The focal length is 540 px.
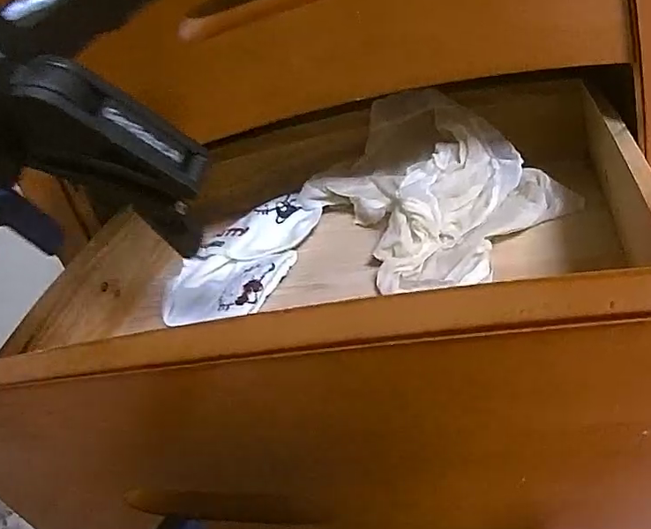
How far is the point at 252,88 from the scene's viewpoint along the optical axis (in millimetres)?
308

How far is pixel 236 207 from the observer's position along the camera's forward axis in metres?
0.481

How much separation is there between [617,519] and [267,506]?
0.124 meters

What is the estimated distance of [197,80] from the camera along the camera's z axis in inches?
12.33

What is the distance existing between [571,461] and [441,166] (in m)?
0.237

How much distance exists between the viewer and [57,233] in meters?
0.293

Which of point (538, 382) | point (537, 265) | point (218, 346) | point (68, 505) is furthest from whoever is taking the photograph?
point (537, 265)

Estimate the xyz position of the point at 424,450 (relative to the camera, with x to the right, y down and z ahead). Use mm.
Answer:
(27, 51, 142)

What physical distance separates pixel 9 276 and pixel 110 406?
1.130 m

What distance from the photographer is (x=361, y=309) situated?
13.3cm

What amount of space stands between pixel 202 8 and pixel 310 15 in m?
0.066

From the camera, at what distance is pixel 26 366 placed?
18.3cm

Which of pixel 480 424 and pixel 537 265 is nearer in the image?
pixel 480 424

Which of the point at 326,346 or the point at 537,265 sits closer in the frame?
the point at 326,346

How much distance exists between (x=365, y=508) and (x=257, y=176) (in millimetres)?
339

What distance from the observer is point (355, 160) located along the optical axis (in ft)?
1.361

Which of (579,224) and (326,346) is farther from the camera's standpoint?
(579,224)

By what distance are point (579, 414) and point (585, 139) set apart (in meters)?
0.310

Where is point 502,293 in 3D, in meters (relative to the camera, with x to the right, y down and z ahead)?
(0.041, 0.006, 0.120)

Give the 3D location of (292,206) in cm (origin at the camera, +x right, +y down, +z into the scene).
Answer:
(-2.6, -4.5, 41.9)

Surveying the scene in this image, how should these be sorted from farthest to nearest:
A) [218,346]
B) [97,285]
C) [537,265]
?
1. [97,285]
2. [537,265]
3. [218,346]

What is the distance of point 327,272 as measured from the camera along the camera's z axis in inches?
13.87

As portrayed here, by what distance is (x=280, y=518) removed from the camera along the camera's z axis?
0.186 meters
